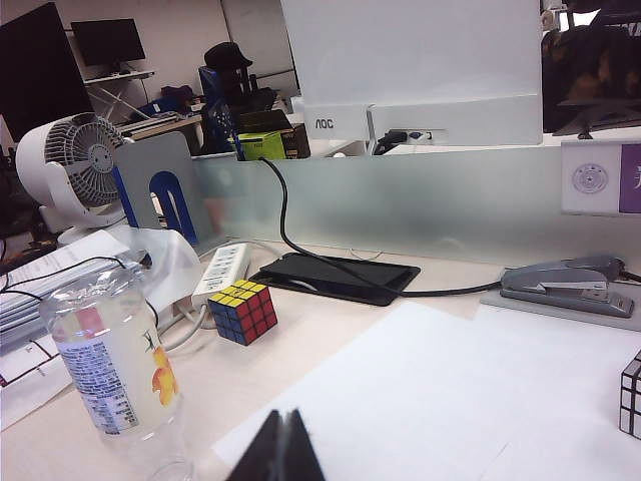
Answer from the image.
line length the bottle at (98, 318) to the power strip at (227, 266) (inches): 16.9
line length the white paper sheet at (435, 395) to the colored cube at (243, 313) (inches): 9.9
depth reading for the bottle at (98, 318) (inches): 11.9
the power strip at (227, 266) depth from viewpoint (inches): 28.8
